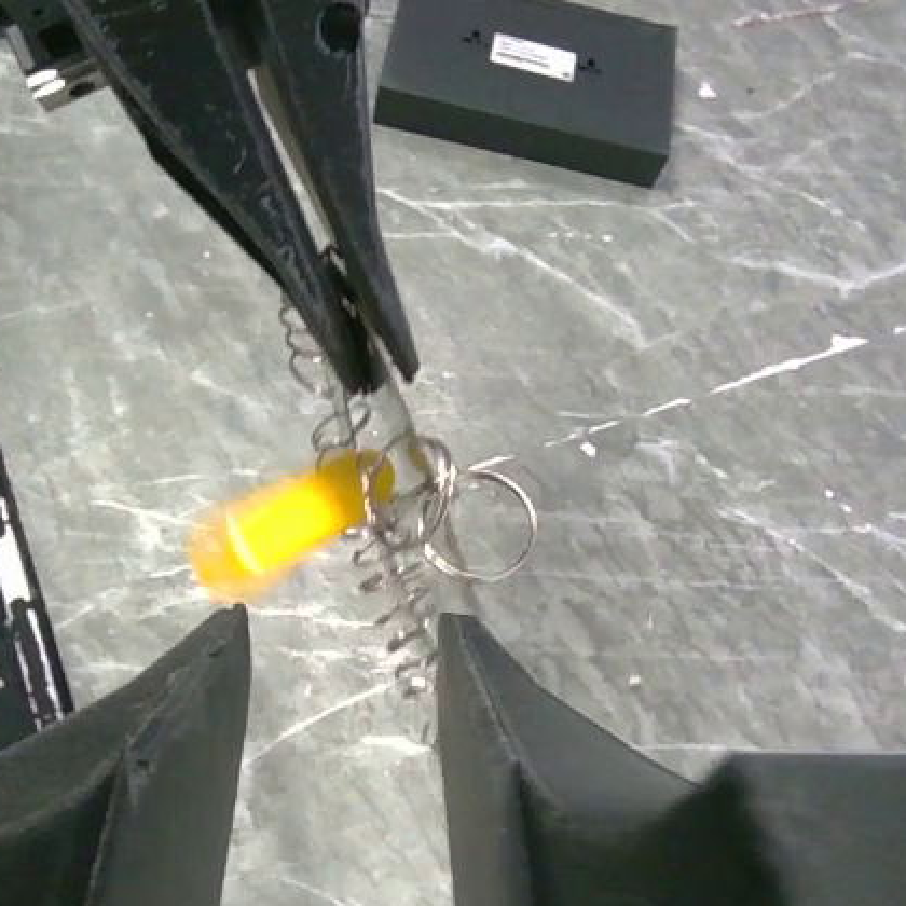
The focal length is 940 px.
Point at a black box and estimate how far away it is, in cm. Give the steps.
Position in the image: (533, 80)
Opposite edges: (388, 43), (670, 109)
Span in the image = sqrt((670 - 388)^2 + (109 - 43)^2) = 290 px
True span: about 15.6 cm
Depth = focal length * true span / span in the image = 940 * 15.6 / 290 = 50.6 cm
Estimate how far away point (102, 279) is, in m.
0.447
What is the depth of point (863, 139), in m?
0.551
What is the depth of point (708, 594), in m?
0.425
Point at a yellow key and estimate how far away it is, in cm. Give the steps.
Position in the image: (266, 529)
Opposite edges: (199, 580), (378, 453)
Span in the image = sqrt((378 - 199)^2 + (580 - 453)^2) = 219 px
True span: about 4.7 cm
Depth = focal length * true span / span in the image = 940 * 4.7 / 219 = 20.2 cm
